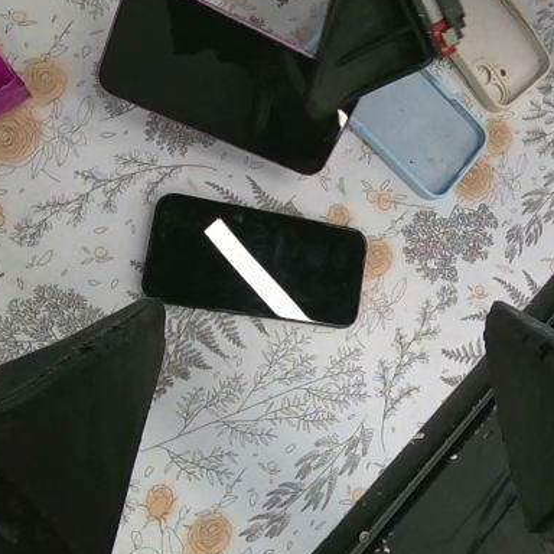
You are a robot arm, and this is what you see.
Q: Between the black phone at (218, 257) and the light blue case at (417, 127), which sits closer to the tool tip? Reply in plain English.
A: Looks like the black phone.
